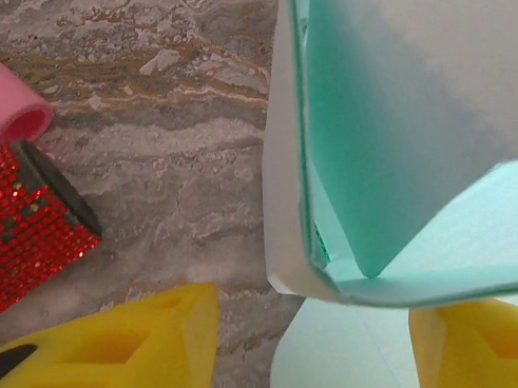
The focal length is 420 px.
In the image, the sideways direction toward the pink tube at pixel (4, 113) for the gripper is left.
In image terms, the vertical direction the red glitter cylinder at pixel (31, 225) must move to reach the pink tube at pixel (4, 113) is up.
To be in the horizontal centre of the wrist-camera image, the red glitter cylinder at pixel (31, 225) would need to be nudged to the right.
